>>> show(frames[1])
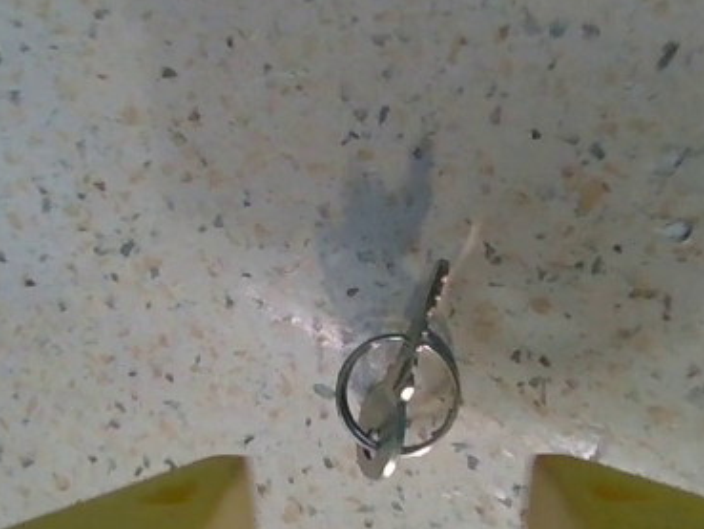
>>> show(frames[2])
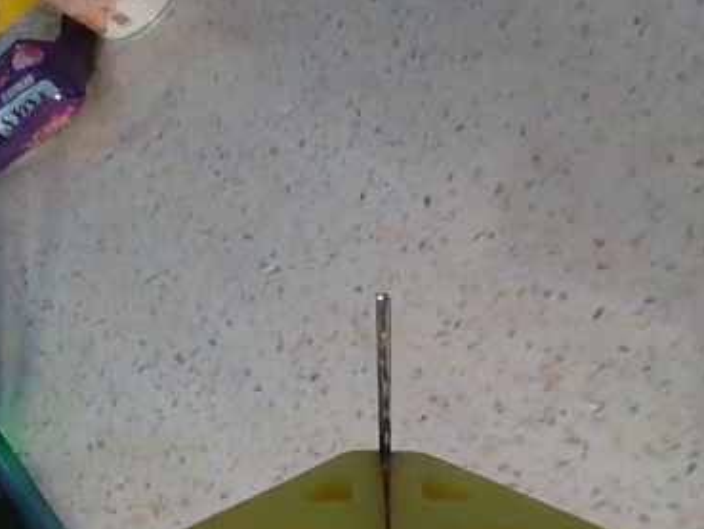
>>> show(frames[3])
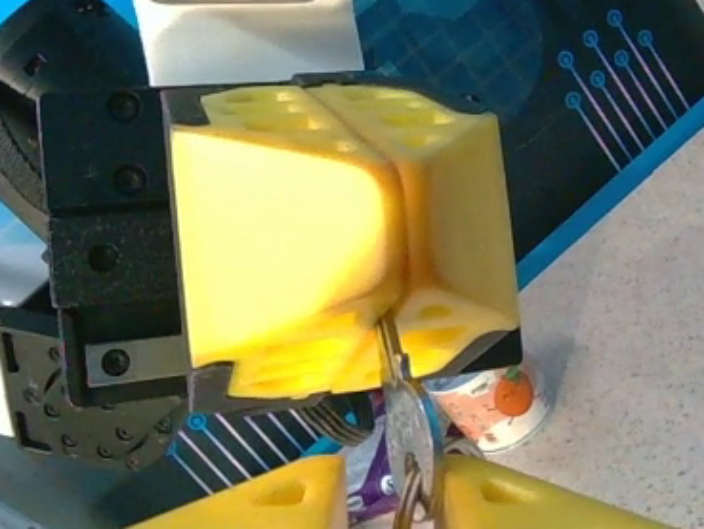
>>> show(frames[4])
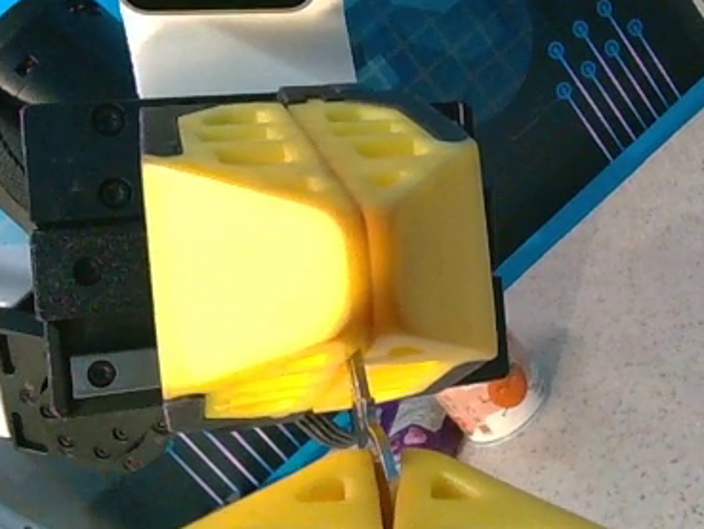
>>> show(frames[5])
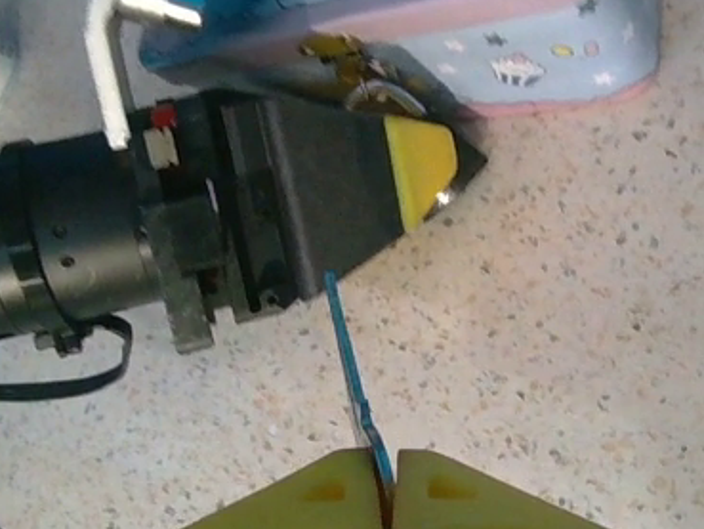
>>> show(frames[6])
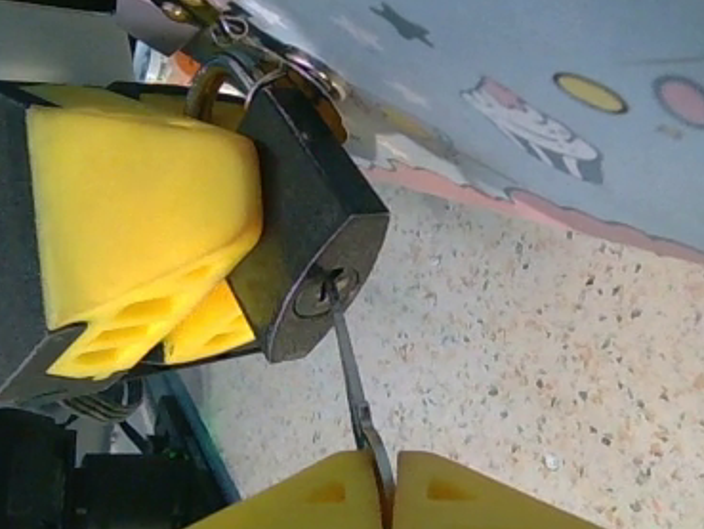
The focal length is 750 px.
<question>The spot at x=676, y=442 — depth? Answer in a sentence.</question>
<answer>The spot at x=676, y=442 sits about 15.8 cm away.</answer>
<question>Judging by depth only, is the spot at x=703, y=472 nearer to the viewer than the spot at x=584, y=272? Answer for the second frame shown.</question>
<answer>Yep</answer>
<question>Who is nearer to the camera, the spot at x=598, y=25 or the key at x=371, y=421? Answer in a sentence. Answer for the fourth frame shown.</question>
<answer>The key at x=371, y=421 is nearer the lens.</answer>
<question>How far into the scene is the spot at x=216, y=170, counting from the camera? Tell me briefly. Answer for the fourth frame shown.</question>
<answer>Depth: 10.0 cm.</answer>
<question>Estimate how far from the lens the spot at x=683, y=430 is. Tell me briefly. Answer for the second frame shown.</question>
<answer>About 20.2 cm.</answer>
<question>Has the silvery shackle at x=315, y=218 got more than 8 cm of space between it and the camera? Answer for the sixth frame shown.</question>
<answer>Yep</answer>
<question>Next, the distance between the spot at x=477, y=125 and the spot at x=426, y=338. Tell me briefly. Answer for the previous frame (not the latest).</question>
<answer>Just about 8.0 cm.</answer>
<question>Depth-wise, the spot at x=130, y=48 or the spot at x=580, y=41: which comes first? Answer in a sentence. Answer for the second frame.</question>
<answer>Pretty sure it's the spot at x=580, y=41.</answer>
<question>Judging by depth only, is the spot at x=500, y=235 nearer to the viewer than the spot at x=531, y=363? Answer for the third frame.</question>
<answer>Yep</answer>
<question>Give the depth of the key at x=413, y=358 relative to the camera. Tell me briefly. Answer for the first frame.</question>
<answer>About 12.7 cm from the camera.</answer>
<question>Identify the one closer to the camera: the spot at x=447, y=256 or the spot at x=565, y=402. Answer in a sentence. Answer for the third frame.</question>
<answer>The spot at x=447, y=256 is closer to the camera.</answer>
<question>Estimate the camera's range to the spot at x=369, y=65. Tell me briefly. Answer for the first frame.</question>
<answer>12.5 cm from the camera.</answer>
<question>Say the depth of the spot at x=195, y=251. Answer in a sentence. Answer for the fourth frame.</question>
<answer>I'd estimate 9.9 cm.</answer>
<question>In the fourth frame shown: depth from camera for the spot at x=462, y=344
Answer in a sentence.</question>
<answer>That's 10.1 cm.</answer>
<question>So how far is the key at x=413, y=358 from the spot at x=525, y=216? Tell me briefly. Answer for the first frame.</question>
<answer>Just about 3.0 cm.</answer>
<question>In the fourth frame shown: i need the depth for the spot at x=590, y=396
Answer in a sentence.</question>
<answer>Its depth is about 50.4 cm.</answer>
